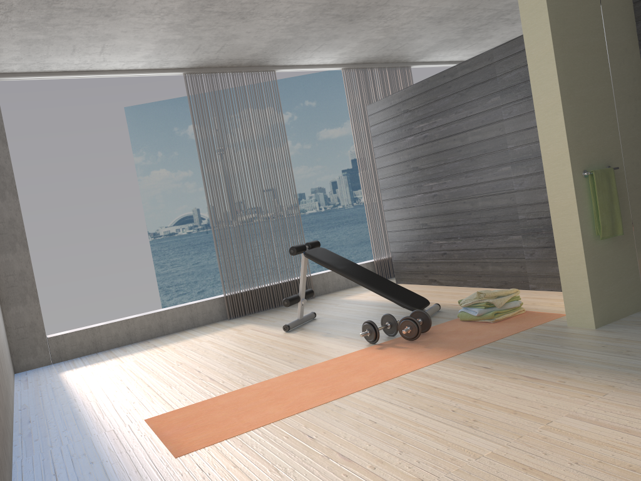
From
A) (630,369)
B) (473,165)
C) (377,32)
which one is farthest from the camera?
(377,32)

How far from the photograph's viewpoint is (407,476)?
201cm

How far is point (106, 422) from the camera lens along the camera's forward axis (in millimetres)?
3257

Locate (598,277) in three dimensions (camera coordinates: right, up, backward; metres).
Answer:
(1.73, -0.23, -3.45)

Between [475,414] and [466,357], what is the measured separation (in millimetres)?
870

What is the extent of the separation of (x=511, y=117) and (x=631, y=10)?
6.06 feet

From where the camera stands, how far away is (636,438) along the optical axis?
2007 millimetres

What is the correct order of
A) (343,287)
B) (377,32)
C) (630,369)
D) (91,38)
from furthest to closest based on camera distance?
(343,287) > (377,32) > (91,38) > (630,369)

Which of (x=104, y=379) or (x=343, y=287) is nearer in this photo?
(x=104, y=379)

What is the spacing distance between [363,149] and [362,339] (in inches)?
136

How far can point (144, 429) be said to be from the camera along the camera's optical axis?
3.02 m

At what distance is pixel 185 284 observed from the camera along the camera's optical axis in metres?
36.2

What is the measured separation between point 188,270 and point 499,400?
3491cm

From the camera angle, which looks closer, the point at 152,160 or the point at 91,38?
the point at 91,38

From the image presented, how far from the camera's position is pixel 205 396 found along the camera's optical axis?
344cm

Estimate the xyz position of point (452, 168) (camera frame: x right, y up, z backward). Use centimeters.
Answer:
(131, 71, -550)

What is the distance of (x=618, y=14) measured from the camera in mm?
2992

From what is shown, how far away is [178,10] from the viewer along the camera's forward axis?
14.5ft

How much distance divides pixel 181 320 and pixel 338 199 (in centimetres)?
3013

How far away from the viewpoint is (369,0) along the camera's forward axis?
4.90 meters

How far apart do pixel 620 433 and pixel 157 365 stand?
347cm

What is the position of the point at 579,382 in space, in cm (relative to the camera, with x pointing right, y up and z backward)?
(122, -67, -262)

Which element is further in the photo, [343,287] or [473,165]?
[343,287]
